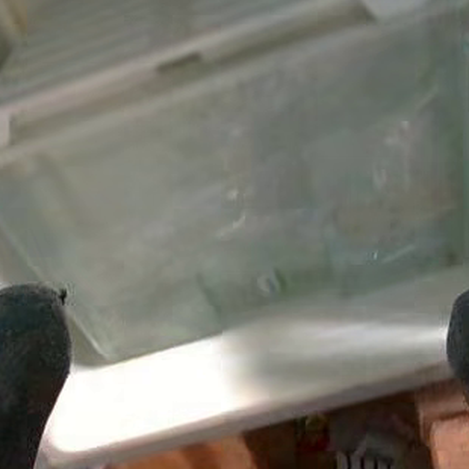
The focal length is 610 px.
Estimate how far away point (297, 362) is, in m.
0.496
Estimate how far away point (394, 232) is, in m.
0.490
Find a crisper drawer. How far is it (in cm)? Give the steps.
Position in the image: (262, 179)
Edges: (19, 249), (468, 124)
Apparent span = sqrt((468 - 19)^2 + (249 - 124)^2) = 466 px
Real span: about 34.6 cm
Distance = focal length * real span / apparent span = 610 * 34.6 / 466 = 45.3 cm
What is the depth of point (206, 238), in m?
0.483
